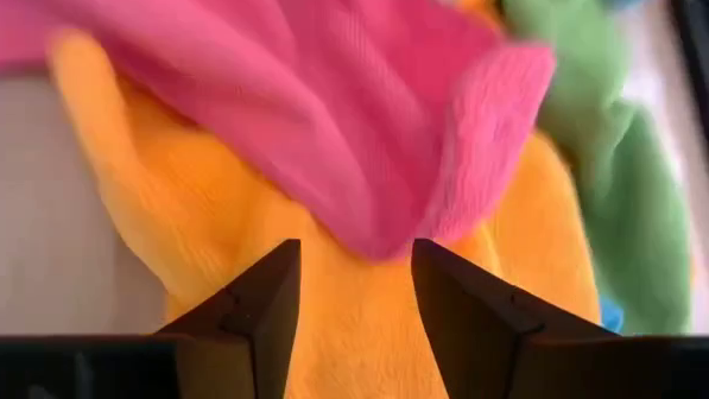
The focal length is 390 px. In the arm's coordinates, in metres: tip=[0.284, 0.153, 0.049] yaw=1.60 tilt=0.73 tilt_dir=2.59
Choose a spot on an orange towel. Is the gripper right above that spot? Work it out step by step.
Orange towel: pixel (341, 317)
Where the gripper would land: (321, 257)
Error right in the picture ≈ 0.005 m
Error up in the picture ≈ -0.020 m
Picture right, in the arm's axes = (cos(yaw), sin(yaw)) = (cos(1.60), sin(1.60)) = (-0.029, 1.000)
Picture up, in the arm's axes = (-sin(yaw), cos(yaw)) = (-1.000, -0.029)
Move = error right × picture right + error up × picture up = 0.005 × (-0.029, 1.000) + (-0.020) × (-1.000, -0.029) = (0.020, 0.006) m
Target = tip + move = (0.284, 0.153) + (0.020, 0.006) = (0.304, 0.159) m
Distance to move = √(0.020² + 0.006²) = 0.021 m
Lined up (within 0.02 m)? 0.021 ≥ 0.02, so no
